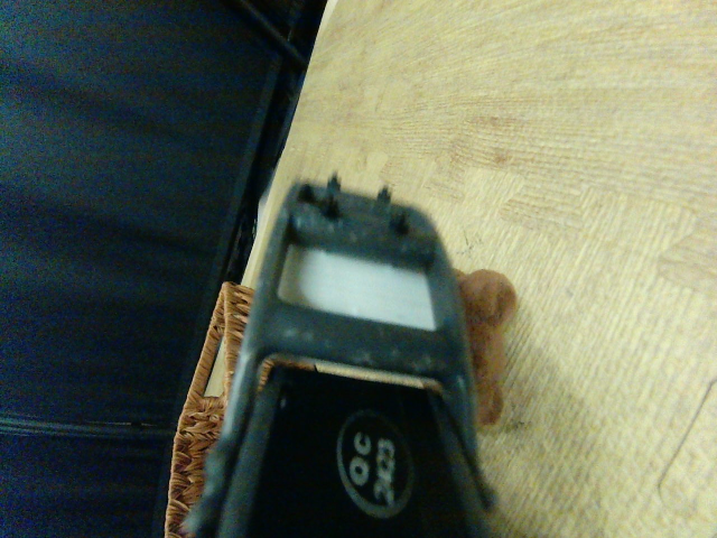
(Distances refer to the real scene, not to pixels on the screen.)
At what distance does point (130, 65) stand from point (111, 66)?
1.32 inches

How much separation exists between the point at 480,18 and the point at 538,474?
0.262 metres

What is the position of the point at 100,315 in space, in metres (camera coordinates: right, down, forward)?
(-0.473, 0.131, 0.673)

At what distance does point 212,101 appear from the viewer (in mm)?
731

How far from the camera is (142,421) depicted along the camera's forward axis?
28.43 inches

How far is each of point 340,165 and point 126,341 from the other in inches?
24.42

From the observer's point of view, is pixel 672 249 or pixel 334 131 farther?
pixel 334 131

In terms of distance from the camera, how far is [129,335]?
2.295 feet

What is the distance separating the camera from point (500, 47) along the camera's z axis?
19.1 centimetres

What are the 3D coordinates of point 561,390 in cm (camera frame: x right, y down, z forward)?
(8.0, 4.8, 11.1)

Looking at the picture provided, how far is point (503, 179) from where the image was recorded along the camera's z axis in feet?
0.521

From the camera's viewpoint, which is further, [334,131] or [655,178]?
[334,131]

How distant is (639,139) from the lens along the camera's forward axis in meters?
0.112

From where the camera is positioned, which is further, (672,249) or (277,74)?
(277,74)

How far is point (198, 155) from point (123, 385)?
0.521m

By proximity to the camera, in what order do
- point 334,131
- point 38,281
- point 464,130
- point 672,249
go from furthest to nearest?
point 38,281, point 334,131, point 464,130, point 672,249

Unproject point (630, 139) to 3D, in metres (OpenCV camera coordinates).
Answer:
(0.110, -0.041, 0.115)

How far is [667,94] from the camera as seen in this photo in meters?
0.107

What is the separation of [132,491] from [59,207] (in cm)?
63.7

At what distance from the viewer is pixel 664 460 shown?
8.4 centimetres

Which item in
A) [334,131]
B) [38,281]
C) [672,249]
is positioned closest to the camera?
[672,249]

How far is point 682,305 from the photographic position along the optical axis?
0.297 ft

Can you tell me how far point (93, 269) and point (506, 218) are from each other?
762 mm
